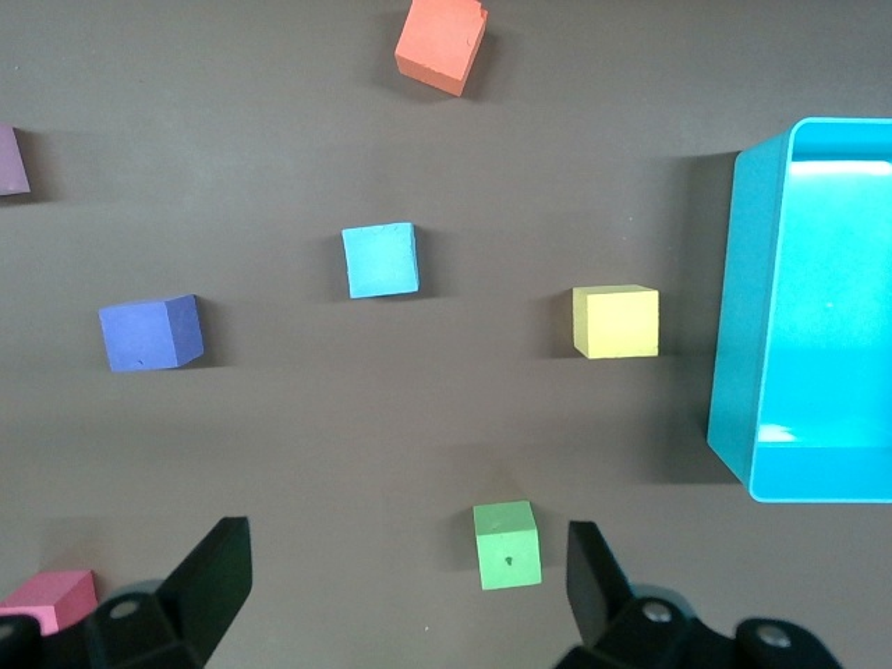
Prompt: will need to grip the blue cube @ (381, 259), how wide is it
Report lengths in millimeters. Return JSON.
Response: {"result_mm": 61}

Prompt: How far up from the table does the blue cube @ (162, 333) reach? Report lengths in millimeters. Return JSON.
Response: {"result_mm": 64}

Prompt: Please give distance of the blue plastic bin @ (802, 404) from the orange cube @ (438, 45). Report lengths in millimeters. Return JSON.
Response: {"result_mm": 508}

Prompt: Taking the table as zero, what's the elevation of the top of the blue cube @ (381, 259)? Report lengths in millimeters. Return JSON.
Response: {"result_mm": 61}

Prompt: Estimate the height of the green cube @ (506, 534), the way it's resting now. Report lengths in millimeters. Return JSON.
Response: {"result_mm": 56}

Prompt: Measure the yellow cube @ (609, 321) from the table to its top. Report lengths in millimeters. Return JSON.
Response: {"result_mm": 61}

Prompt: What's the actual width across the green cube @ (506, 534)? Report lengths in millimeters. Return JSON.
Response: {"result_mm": 59}

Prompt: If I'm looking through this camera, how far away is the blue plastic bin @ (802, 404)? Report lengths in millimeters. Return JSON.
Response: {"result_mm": 564}

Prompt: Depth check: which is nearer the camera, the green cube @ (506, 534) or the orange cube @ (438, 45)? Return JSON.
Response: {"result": "orange cube"}

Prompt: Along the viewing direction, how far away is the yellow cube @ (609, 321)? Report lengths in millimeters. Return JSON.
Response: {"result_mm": 487}

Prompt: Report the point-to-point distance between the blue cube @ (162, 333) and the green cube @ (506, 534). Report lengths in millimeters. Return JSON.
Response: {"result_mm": 375}

